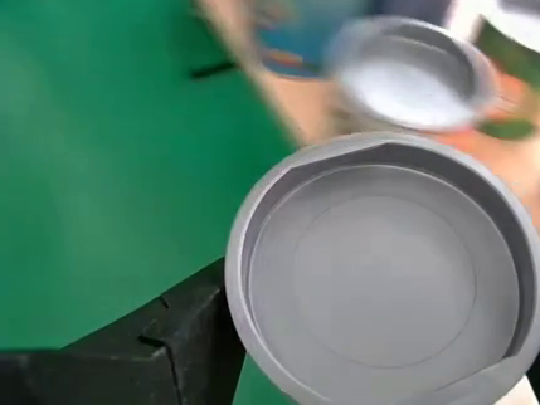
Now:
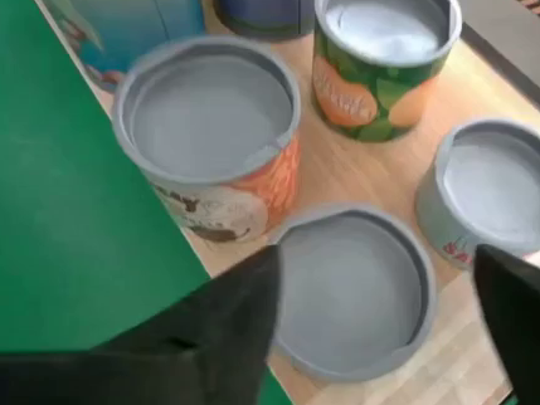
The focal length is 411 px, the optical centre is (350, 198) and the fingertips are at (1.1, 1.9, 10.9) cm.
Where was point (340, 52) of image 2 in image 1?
[508, 43]
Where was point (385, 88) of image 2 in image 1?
out of view
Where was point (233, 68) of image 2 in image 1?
[422, 51]
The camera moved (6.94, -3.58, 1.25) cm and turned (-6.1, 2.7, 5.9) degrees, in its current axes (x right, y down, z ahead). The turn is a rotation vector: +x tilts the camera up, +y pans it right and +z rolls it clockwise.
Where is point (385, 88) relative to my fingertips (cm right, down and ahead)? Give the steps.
Match in image 1: out of view, so can't triangulate
Estimated depth ≈ 17.7 cm
Right of the camera = (x - centre x) × depth / focal length = (385 - 350) × 17.7 / 411 = 1.5 cm
Down from the camera = (y - centre y) × depth / focal length = (88 - 198) × 17.7 / 411 = -4.7 cm
From the fingertips = (right, down, depth) - fingertips = (1.5, -4.7, 17.7) - (1.1, 1.9, 10.9) = (0.4, -6.6, 6.8) cm
Would closing now pinch that exact spot? no
